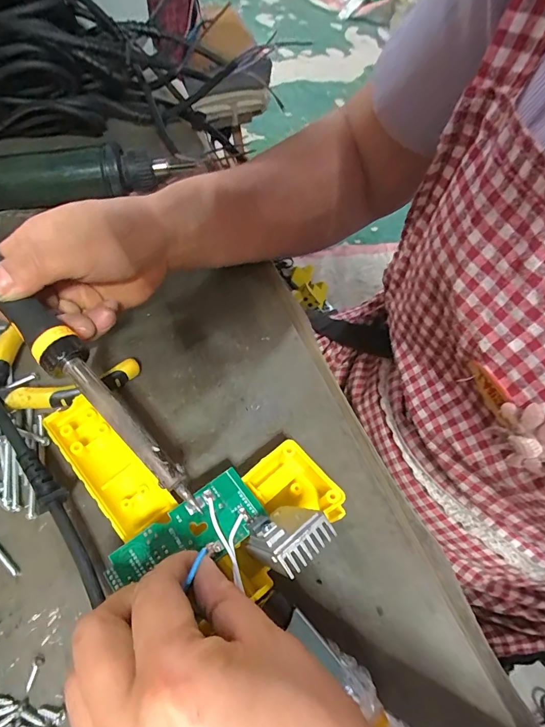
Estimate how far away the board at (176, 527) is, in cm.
18.6
